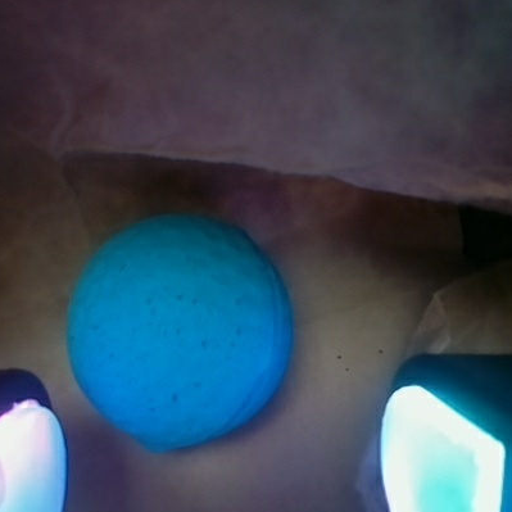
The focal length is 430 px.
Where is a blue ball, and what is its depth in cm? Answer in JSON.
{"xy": [180, 320], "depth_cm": 6.3}
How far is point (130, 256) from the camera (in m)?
0.069
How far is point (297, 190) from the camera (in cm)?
9.6
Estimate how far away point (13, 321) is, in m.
0.093
